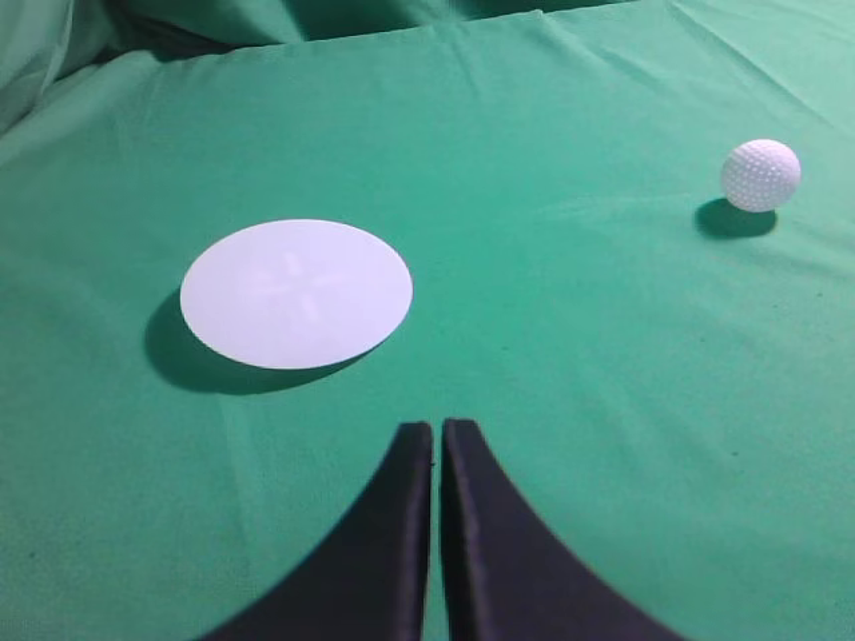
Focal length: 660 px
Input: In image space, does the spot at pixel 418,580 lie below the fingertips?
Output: yes
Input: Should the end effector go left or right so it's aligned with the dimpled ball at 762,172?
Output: right
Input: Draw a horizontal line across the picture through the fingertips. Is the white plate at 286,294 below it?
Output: no
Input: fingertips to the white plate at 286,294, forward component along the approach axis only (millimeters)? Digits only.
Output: 219
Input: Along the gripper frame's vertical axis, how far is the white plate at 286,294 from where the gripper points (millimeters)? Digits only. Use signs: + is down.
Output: 49
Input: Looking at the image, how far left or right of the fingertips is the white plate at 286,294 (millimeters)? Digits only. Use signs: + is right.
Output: -77
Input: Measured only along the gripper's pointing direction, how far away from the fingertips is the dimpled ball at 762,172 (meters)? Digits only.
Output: 0.252
